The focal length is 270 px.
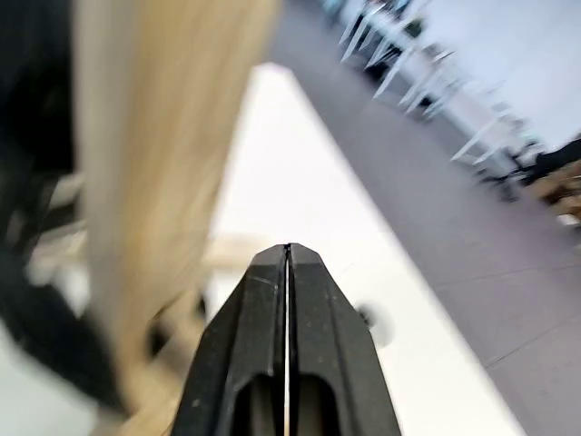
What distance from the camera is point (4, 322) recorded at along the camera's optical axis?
9.0 centimetres

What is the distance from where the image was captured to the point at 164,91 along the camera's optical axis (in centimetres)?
5.0

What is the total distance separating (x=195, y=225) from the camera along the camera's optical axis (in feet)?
0.287

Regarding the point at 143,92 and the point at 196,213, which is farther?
the point at 196,213

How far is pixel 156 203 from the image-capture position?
6.8 cm

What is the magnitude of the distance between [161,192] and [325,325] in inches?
1.95

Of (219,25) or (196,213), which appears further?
(196,213)

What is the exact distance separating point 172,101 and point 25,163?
52 millimetres

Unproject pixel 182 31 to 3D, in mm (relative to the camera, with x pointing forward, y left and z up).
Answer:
(46, 18, 34)

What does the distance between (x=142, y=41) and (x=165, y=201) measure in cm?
3.6

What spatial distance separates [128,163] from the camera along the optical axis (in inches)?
2.12

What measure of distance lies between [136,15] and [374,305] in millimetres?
340

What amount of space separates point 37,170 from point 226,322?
2.66 inches

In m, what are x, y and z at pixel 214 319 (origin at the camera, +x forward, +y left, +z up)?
(0.069, 0.019, -0.022)

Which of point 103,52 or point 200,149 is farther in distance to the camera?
point 200,149

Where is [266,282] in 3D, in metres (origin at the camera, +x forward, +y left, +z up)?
(0.072, 0.006, -0.013)

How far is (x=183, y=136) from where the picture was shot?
0.061 meters

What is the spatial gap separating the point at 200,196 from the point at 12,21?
0.056 meters

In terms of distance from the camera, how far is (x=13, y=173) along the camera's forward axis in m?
0.074

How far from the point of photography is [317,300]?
0.065m

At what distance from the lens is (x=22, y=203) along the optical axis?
81mm
